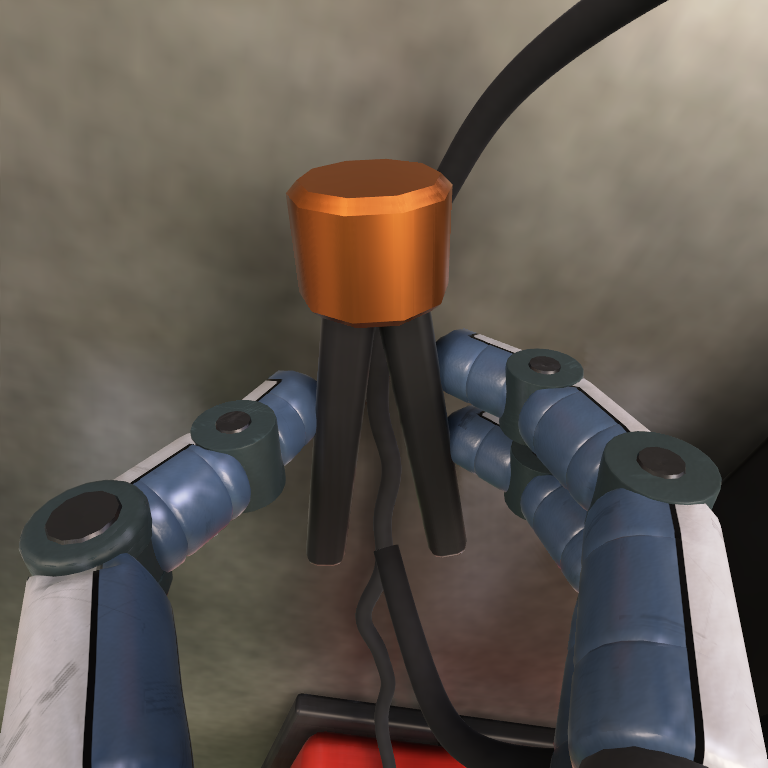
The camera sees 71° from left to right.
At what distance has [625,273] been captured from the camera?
0.147 meters

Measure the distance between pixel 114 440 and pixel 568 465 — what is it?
6.37 inches

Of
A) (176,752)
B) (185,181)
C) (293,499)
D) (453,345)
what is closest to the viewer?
(176,752)

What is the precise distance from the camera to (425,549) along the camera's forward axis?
0.226 meters

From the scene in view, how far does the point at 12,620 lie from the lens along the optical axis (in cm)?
26.2

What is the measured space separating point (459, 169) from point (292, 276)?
55 mm

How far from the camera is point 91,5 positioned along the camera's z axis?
0.111 m

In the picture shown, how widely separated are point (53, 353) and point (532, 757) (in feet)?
0.541

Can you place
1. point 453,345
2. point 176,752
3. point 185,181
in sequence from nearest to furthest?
point 176,752 < point 453,345 < point 185,181

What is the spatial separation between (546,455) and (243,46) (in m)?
0.105

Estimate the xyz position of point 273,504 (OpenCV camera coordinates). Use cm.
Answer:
(-4.3, 4.7, 20.8)

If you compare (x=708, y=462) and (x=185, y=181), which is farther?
(x=185, y=181)

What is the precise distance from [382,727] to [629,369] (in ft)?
0.702

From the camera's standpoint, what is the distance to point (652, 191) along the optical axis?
13.4 cm

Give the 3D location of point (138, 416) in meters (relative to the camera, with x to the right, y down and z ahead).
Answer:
(-0.083, 0.011, 0.180)

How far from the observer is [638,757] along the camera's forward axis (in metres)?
0.044

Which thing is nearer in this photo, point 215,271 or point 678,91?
point 678,91

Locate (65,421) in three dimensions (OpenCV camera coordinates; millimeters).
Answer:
(-108, 13, 182)

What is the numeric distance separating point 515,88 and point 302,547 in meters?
0.186

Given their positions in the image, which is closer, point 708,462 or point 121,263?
point 708,462

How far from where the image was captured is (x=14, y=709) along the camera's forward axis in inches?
2.24

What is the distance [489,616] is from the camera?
10.17 inches

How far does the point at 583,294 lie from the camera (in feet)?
0.497
